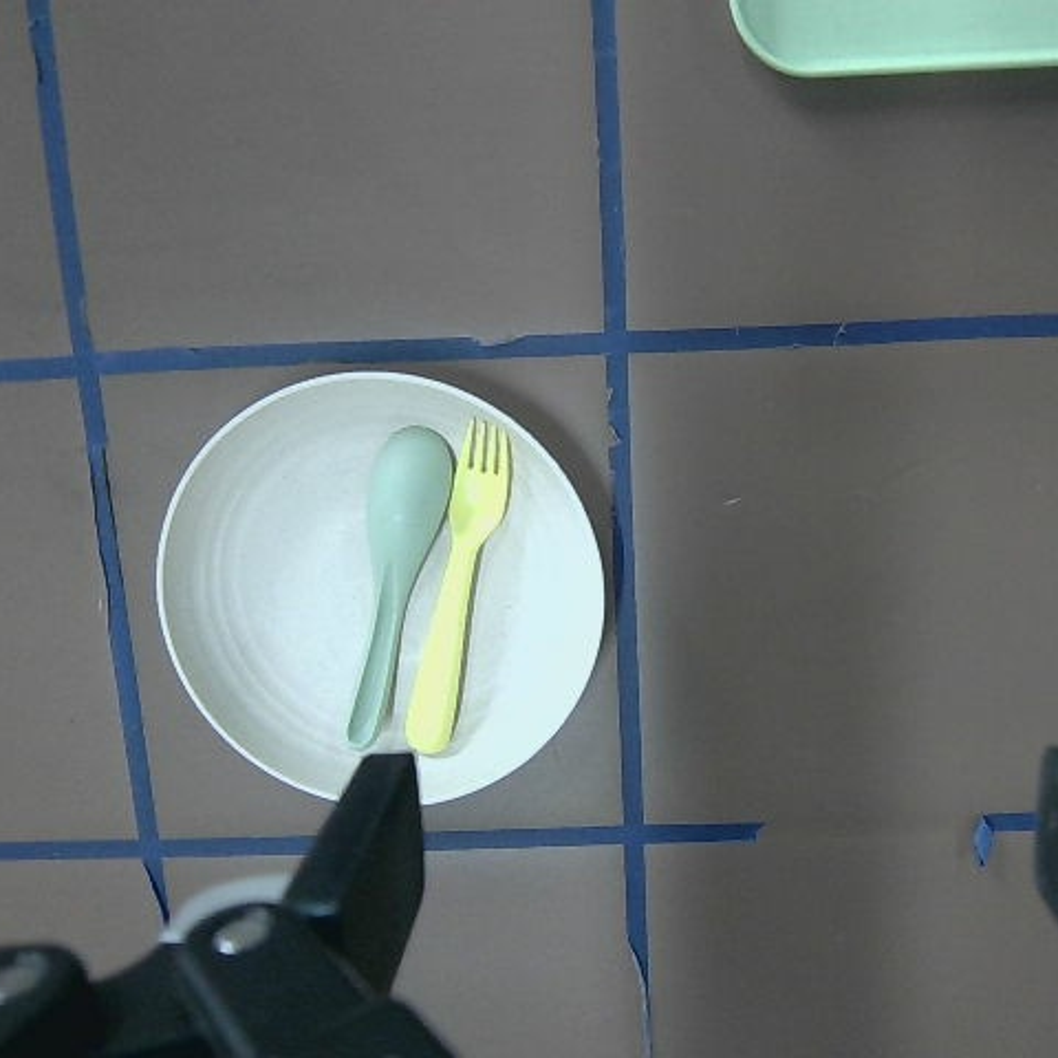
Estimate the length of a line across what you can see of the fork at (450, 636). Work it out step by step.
Actual size ~ 15.4 cm
Edges: (428, 752), (493, 425)
Size in the image = sqrt((493 - 428)**2 + (752 - 425)**2) = 333 px
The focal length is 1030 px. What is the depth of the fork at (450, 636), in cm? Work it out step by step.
Depth = focal length * actual size / size in the image = 1030 * 15.4 / 333 = 47.6 cm
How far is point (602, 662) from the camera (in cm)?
48.8
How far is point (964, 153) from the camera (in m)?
0.440
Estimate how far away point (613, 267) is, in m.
0.452
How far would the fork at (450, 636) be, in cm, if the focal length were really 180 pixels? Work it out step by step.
Depth = focal length * actual size / size in the image = 180 * 15.4 / 333 = 8.3 cm
